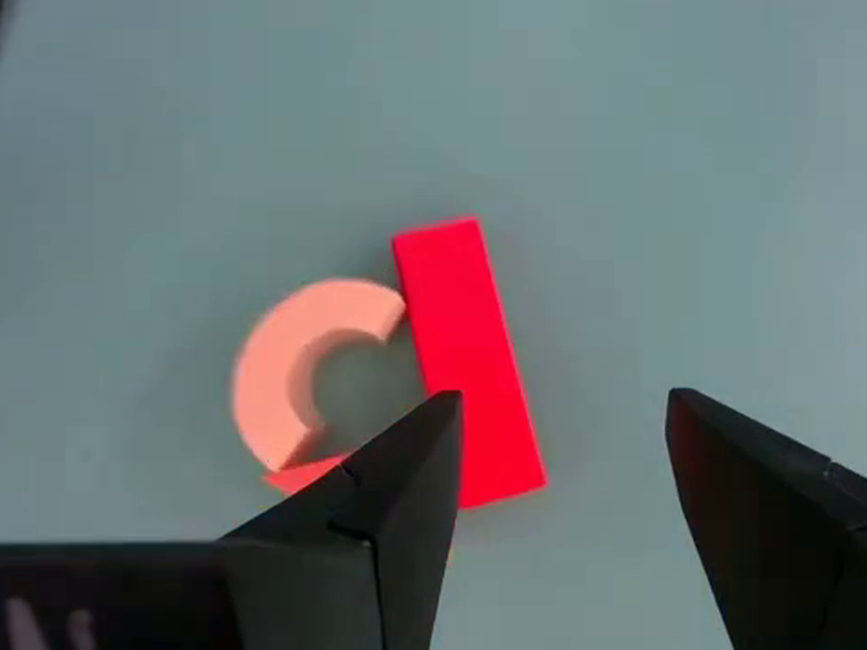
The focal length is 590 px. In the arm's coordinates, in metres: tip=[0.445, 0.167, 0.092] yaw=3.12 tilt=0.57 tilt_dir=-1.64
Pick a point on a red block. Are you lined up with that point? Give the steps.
Red block: at (441, 251)
Spot straight below the gripper: (544, 430)
Offset right in the image ≈ -0.034 m
Offset up in the image ≈ 0.055 m
Image right, in the arm's axes = (cos(yaw), sin(yaw)) = (cos(3.12), sin(3.12)) = (-1.000, 0.022)
Image up, in the arm's axes = (-sin(yaw), cos(yaw)) = (-0.022, -1.000)
Move = offset right × image right + offset up × image up = -0.034 × (-1.000, 0.022) + 0.055 × (-0.022, -1.000) = (0.033, -0.056) m
Target = tip + move = (0.445, 0.167) + (0.033, -0.056) = (0.478, 0.111) m
Distance to move = √(0.033² + (-0.056)²) = 0.065 m
Lined up (within 0.02 m)? 0.065 ≥ 0.02, so no
